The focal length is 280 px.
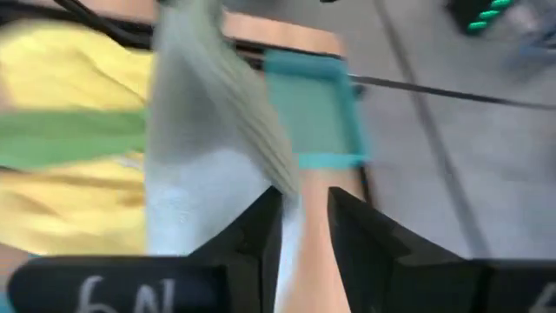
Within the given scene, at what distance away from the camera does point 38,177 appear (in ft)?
1.339

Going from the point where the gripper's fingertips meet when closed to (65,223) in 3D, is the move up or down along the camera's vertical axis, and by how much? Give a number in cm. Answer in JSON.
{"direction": "down", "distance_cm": 7.4}

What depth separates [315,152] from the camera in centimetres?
59.1

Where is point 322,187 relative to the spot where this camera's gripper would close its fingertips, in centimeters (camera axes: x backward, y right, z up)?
(-45.2, 7.7, -4.3)

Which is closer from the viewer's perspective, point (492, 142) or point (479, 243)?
point (479, 243)

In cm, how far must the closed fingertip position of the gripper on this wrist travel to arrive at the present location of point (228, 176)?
4.2

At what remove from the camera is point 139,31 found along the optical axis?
0.587 metres

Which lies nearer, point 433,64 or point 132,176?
point 132,176

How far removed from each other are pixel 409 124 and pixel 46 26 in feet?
6.865

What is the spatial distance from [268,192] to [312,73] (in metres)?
0.625

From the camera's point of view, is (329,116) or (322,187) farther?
(329,116)

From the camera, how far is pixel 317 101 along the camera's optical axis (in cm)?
66.4

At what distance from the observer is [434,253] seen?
62 mm

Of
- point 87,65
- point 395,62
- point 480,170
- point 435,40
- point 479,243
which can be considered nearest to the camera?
point 87,65

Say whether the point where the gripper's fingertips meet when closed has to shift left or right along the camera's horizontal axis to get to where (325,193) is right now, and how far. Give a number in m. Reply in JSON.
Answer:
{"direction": "right", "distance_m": 0.082}

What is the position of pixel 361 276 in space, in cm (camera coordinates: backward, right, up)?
(-7.4, 2.2, -3.1)

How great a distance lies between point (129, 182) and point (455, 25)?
12.595 ft

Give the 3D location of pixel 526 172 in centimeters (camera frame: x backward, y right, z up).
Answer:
(-217.4, 193.0, -12.6)

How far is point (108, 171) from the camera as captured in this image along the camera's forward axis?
0.439 metres

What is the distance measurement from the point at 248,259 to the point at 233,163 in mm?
73

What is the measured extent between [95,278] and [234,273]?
0.81 inches

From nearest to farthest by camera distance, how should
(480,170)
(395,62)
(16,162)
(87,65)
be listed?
1. (16,162)
2. (87,65)
3. (480,170)
4. (395,62)

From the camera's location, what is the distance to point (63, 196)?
402 millimetres

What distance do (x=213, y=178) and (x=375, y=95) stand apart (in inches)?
86.32

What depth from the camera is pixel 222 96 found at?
4.59 inches

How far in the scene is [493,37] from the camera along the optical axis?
3258 millimetres

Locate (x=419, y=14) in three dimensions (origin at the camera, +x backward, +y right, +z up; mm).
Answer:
(-3046, 1534, 1547)
